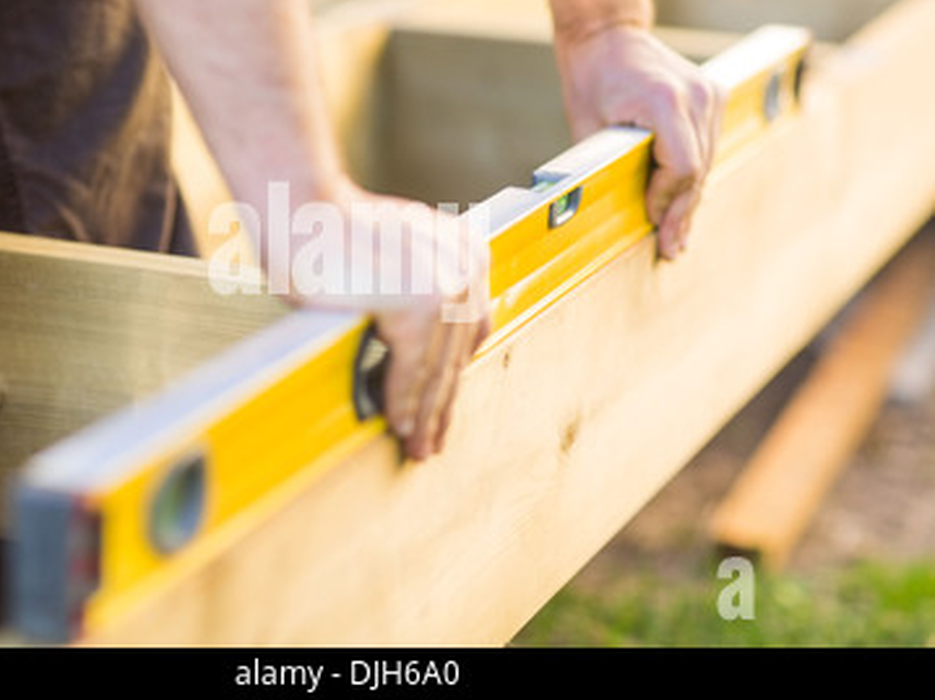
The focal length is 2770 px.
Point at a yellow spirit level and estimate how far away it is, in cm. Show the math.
Location: (321, 378)
Edge pixels: (16, 589), (806, 50)
Apparent size = √((806 − 16)² + (589 − 50)²) = 956 px
True size ≈ 45.7 cm
Depth = focal length × true size / apparent size = 2770 × 45.7 / 956 = 132.4 cm
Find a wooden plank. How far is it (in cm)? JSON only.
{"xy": [6, 360], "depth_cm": 176.8}
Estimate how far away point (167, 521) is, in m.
1.279
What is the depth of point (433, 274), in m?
1.430
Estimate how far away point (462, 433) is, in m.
1.536
